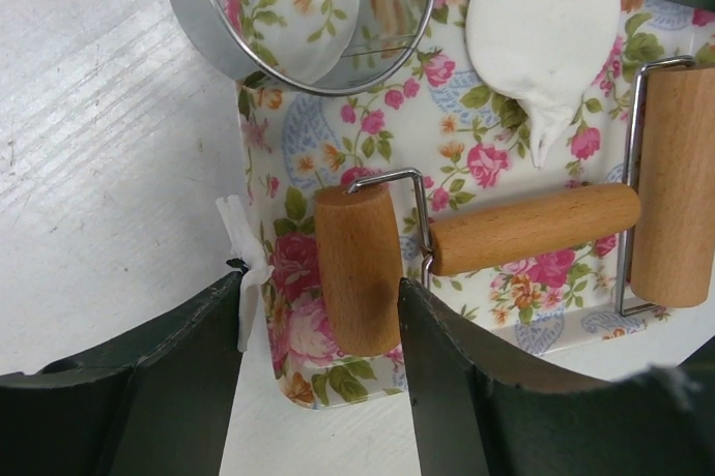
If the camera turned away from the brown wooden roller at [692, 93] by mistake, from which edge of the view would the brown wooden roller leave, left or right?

right

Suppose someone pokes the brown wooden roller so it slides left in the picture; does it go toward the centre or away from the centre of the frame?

toward the centre

